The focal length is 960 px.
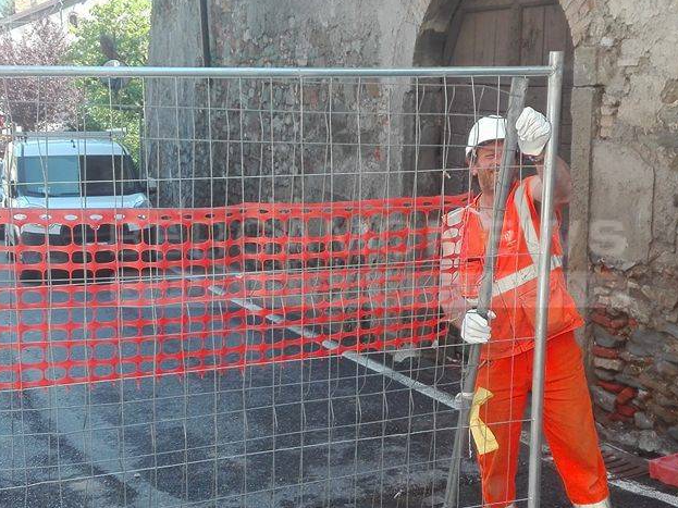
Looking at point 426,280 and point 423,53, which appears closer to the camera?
point 426,280

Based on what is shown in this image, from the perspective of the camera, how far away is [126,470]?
17.5 feet

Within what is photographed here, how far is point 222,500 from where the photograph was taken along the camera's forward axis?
486 cm

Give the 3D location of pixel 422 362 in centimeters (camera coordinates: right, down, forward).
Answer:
(63, 81, 715)

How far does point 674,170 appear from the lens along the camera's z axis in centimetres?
520

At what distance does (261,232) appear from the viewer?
4.72m

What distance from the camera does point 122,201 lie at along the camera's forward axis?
11.5 feet

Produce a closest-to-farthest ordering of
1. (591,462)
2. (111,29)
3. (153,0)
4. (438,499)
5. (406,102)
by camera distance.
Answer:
1. (591,462)
2. (438,499)
3. (406,102)
4. (153,0)
5. (111,29)

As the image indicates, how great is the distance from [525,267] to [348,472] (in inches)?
76.6

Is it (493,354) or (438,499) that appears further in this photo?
(438,499)

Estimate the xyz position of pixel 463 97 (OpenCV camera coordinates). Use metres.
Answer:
(0.94, -1.19, 7.31)

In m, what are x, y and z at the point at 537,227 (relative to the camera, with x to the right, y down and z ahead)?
(0.79, -0.10, 3.82)

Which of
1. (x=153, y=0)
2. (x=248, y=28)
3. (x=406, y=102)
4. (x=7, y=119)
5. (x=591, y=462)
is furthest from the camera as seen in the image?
(x=153, y=0)

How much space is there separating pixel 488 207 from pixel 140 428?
3.26m

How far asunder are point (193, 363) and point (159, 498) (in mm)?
2484

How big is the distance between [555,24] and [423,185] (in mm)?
1720

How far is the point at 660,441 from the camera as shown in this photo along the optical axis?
5.38 metres

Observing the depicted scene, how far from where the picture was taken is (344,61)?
361 inches

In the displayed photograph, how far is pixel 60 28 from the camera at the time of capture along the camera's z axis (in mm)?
42942

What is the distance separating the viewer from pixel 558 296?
12.2ft

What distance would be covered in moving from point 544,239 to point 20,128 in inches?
70.9

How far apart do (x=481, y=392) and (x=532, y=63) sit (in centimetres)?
346

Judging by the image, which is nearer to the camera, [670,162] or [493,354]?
[493,354]
